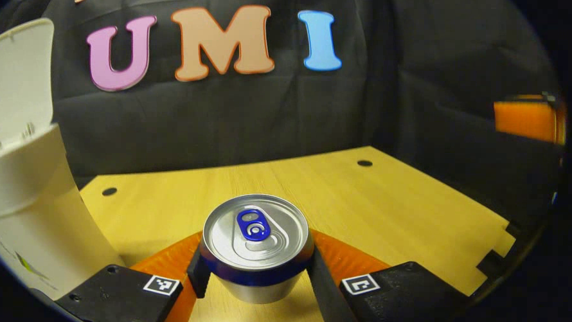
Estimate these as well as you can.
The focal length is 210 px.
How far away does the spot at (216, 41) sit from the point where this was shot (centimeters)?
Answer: 53.0 centimeters
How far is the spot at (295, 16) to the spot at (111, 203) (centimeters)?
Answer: 89.4 centimeters
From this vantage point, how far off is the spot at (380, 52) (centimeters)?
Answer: 63.7 centimeters
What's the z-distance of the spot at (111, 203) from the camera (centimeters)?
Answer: 39.6 centimeters
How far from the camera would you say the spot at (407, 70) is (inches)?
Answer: 25.2 inches
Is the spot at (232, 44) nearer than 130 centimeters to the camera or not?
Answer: yes
